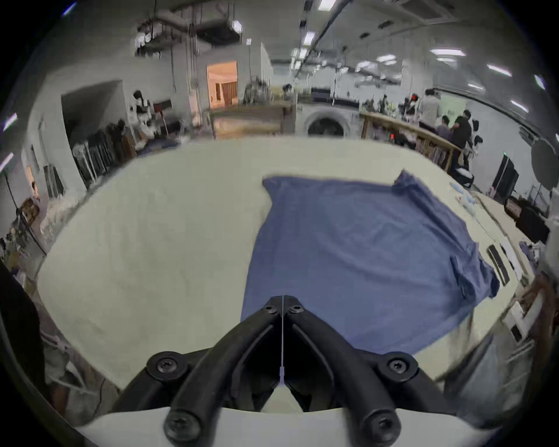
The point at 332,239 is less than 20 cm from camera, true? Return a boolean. false
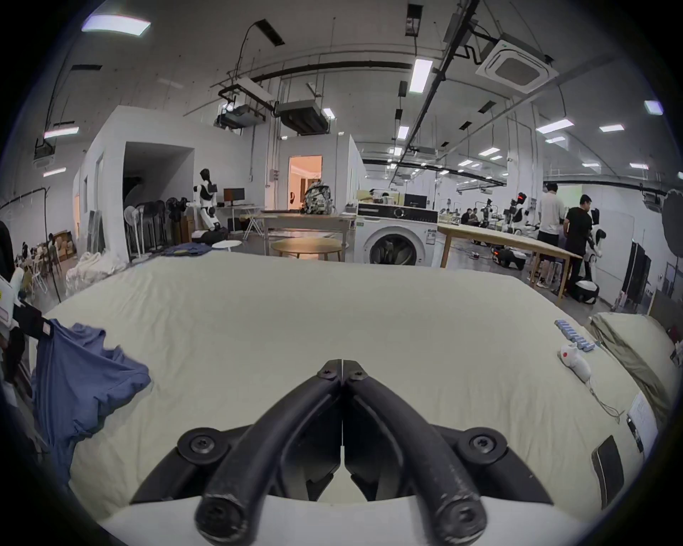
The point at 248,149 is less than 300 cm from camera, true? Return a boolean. false
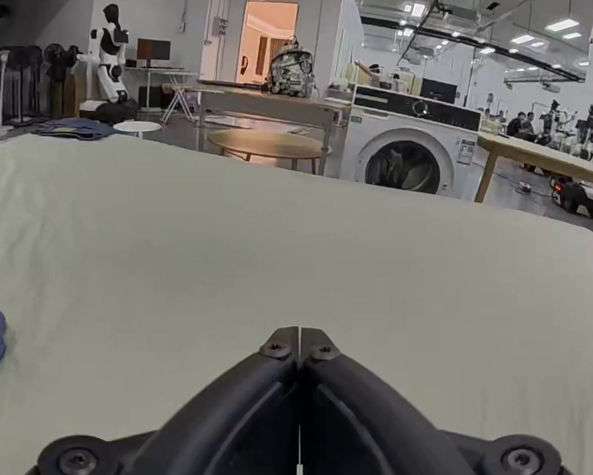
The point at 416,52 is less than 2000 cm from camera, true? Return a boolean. true
